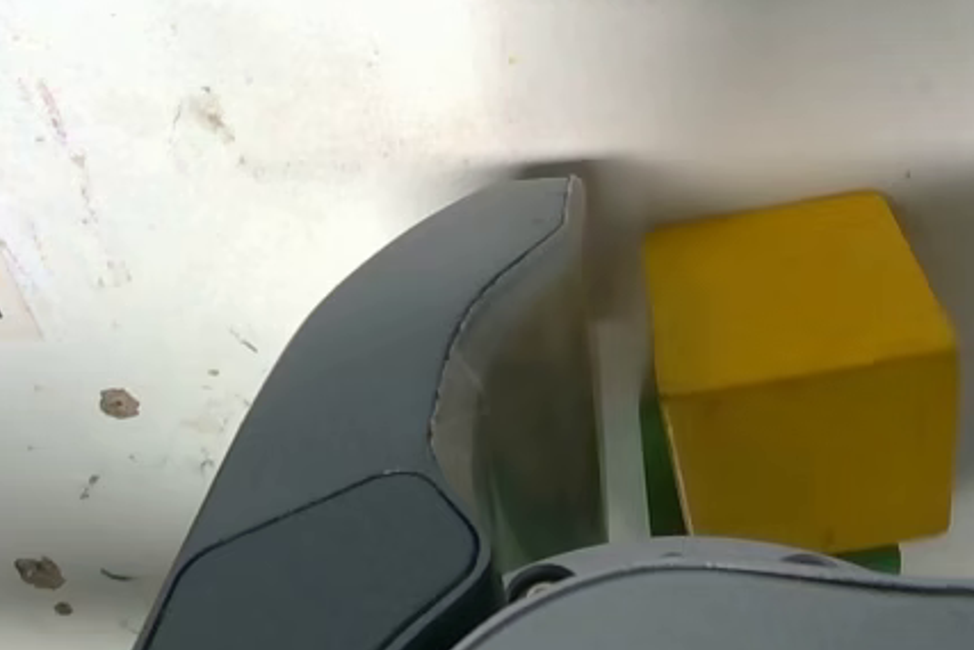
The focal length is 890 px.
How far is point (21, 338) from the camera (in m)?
0.16
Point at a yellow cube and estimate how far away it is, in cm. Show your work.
Location: (801, 331)
Edges: (663, 403), (953, 355)
Apparent size = √((953 − 663)² + (403 − 355)²) = 294 px
Actual size ≈ 3.9 cm
Distance from the camera = focal length × actual size / apparent size = 890 × 3.9 / 294 = 11.8 cm
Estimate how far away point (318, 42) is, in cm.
13.1
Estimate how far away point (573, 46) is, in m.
0.13
